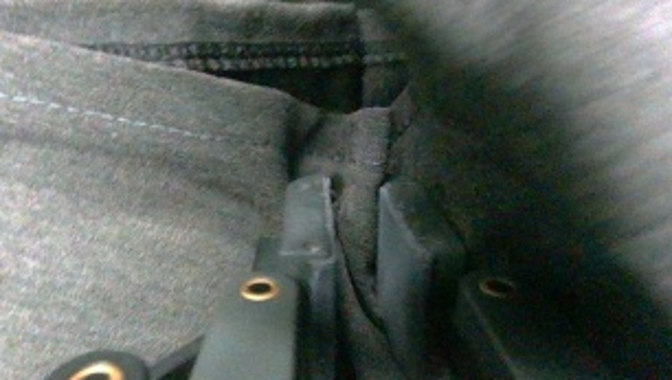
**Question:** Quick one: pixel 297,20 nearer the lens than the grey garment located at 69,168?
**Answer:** No

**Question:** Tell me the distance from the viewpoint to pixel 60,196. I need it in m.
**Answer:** 0.094m

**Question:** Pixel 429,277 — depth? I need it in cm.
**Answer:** 7.8cm

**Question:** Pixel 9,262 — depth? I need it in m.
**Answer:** 0.091m

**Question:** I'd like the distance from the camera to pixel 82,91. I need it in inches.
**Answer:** 3.6in

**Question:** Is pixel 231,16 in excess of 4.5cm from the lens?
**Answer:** Yes

